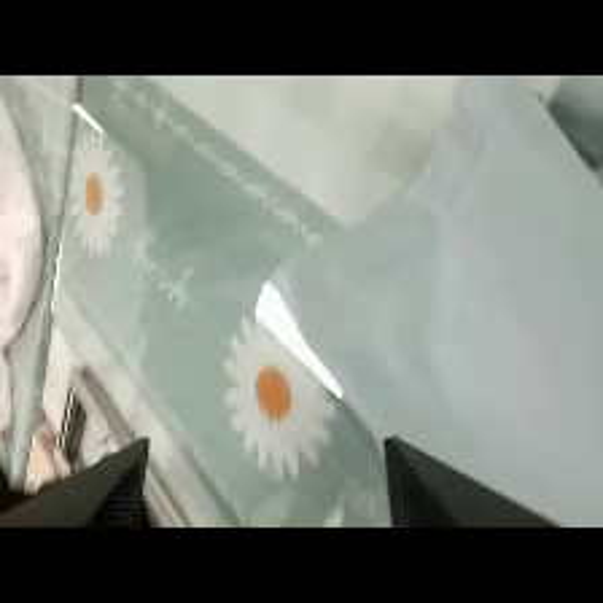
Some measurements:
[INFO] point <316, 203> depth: 374 millimetres
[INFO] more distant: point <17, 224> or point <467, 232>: Point <17, 224>
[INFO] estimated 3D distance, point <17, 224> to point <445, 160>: 645 millimetres
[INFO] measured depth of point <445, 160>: 299 millimetres
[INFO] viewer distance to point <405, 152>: 316 millimetres
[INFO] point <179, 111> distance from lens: 489 millimetres
